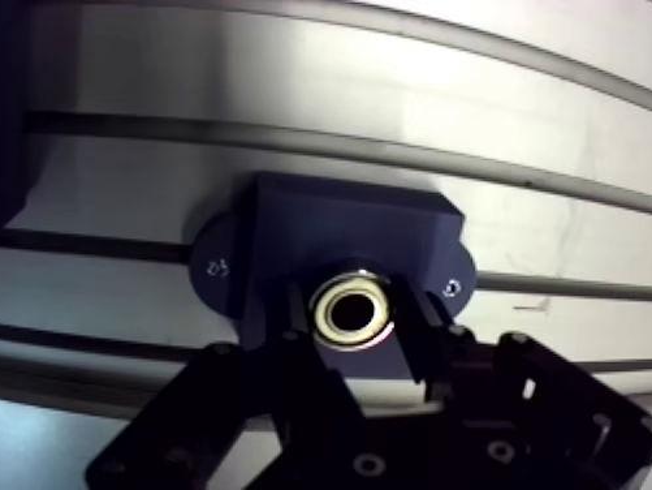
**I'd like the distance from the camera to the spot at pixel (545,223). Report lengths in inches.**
8 inches

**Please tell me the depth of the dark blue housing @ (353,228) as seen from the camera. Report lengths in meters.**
0.17 meters

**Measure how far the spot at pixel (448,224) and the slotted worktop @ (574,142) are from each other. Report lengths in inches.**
3 inches

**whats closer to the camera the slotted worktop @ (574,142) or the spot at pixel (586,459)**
the spot at pixel (586,459)

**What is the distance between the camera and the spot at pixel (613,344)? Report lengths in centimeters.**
25 centimeters

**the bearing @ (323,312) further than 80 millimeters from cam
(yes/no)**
yes

